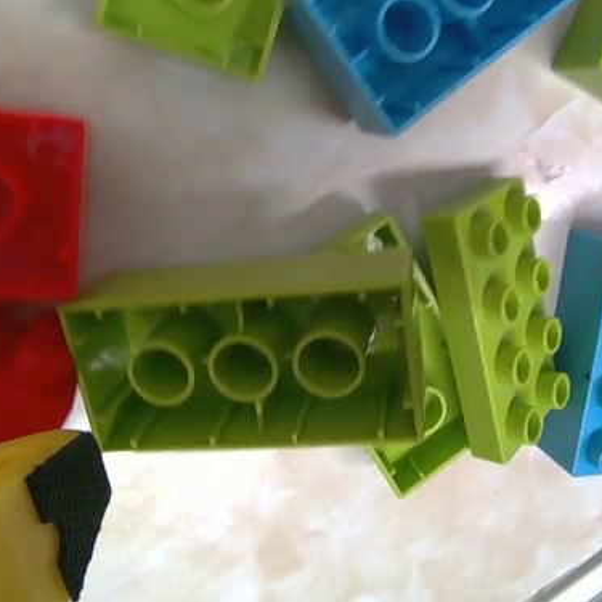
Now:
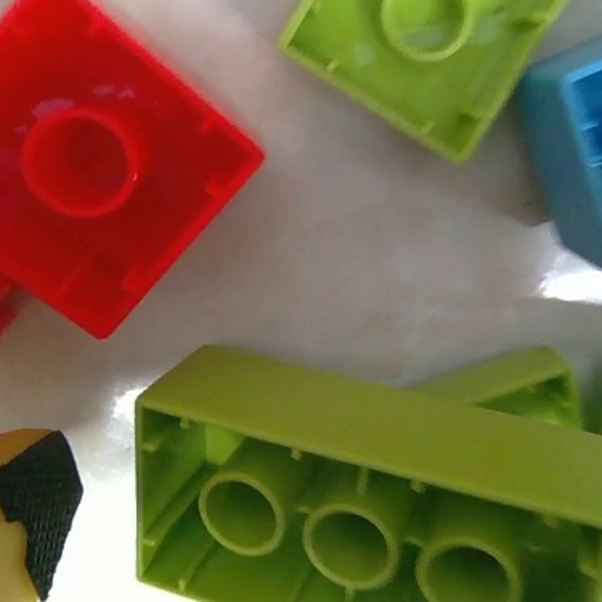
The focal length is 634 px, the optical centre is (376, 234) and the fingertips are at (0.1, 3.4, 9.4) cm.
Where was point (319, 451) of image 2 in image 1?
[199, 300]
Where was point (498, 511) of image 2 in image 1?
[337, 308]
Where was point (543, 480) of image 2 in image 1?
[356, 275]
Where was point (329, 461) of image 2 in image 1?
[211, 308]
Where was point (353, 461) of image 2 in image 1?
[224, 299]
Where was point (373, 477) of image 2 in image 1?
[245, 312]
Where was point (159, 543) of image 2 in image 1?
[110, 419]
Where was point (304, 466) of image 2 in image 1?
[205, 328]
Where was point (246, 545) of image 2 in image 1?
[171, 397]
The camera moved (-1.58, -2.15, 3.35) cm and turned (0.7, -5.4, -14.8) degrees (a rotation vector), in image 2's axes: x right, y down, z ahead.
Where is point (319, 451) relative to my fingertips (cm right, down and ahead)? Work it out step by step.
Same point in image 1: (199, 300)
Lens distortion: small
Without the rotation = (199, 300) rotated by (-0.7, 5.4, 14.8) degrees = (250, 267)
Shift in y = 267 − 451 = -184 px
Pixels from centre = 267 − 234 = 33 px
Depth = (focal length × move down − pixels from centre × move ahead) ÷ shift = (634 × (-2.15) − 33 × 3.35) ÷ (-184) = (-1363.1 − 110.55) ÷ (-184) = -1473.65 ÷ (-184) = 8.0 cm
Right of the camera = (x − centre x) × depth ÷ focal length = (319 − 376) × 8.0 ÷ 634 = -0.7 cm
Down from the camera = (y − centre y) × depth ÷ focal length = (451 − 234) × 8.0 ÷ 634 = 2.7 cm
Offset = (right, down, depth) − fingertips = (-0.7, 2.7, 8.0) − (0.1, 3.4, 9.4) = (-0.8, -0.7, -1.4) cm
Is that point where the fingertips would close? maybe
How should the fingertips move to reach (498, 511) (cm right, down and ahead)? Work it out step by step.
Same point in image 1: (337, 308)
Lens distortion: small
Without the rotation = (337, 308) rotated by (-0.7, 5.4, 14.8) degrees = (378, 311)
Shift in y = 311 − 511 = -200 px
Pixels from centre = 311 − 234 = 77 px
Depth = (focal length × move down − pixels from centre × move ahead) ÷ shift = (634 × (-2.15) − 77 × 3.35) ÷ (-200) = (-1363.1 − 257.95) ÷ (-200) = -1621.05 ÷ (-200) = 8.1 cm
Right of the camera = (x − centre x) × depth ÷ focal length = (498 − 376) × 8.1 ÷ 634 = 1.6 cm
Down from the camera = (y − centre y) × depth ÷ focal length = (511 − 234) × 8.1 ÷ 634 = 3.5 cm
Offset = (right, down, depth) − fingertips = (1.6, 3.5, 8.1) − (0.1, 3.4, 9.4) = (1.5, 0.1, -1.3) cm
Is that point where the fingertips would close? yes
